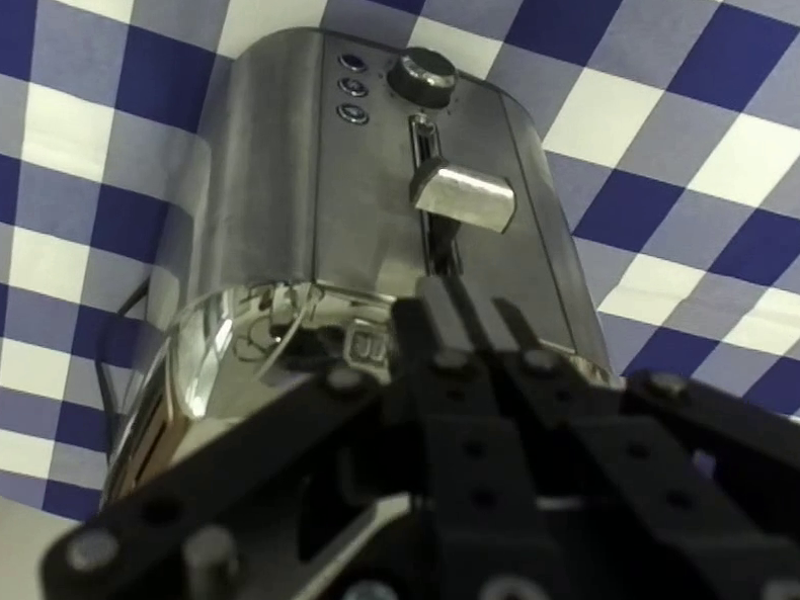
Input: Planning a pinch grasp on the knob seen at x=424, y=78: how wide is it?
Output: 2.4 cm
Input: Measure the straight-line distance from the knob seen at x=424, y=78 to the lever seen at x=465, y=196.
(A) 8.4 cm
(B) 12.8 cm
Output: (A) 8.4 cm
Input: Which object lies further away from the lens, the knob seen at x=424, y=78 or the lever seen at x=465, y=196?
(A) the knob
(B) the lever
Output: (A) the knob
